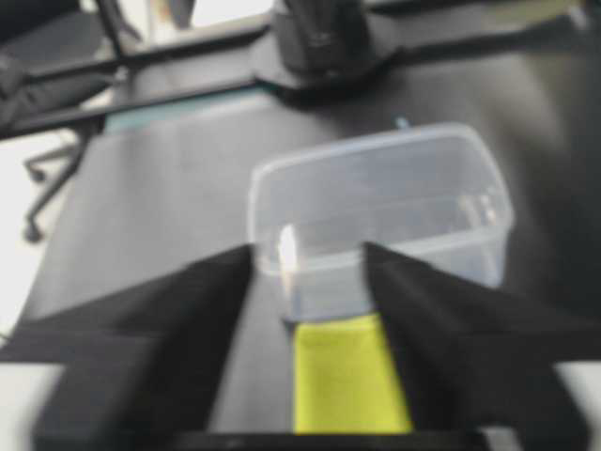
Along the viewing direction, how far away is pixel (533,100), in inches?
About 25.1 in from the camera.
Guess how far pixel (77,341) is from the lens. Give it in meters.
0.084 m, roughly.
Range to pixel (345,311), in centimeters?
Roughly 47.7 cm.
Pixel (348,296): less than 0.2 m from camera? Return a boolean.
false
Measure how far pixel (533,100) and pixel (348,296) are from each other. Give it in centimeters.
Just about 33.2 cm.
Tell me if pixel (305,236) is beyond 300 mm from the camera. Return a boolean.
true
